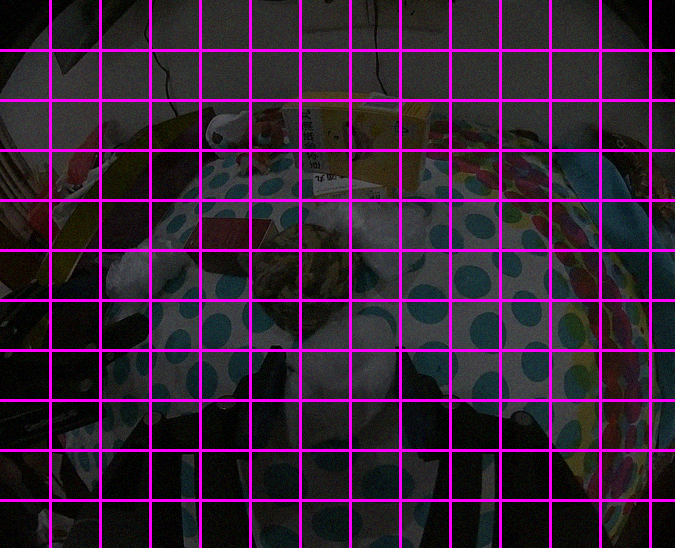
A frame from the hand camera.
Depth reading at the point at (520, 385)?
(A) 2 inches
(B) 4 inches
(B) 4 inches
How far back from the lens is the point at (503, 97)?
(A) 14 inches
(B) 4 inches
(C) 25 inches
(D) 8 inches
(D) 8 inches
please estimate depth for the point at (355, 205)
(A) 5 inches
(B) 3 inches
(A) 5 inches
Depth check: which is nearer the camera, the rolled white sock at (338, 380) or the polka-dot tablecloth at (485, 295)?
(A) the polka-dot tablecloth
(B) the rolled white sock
(B) the rolled white sock
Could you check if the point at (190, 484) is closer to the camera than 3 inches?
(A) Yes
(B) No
(B) No
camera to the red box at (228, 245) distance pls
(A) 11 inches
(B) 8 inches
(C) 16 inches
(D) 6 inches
(D) 6 inches
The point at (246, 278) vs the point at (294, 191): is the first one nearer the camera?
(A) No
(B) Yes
(B) Yes
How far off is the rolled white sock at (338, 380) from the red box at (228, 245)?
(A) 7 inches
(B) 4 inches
(B) 4 inches
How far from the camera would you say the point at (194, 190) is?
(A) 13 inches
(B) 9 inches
(B) 9 inches
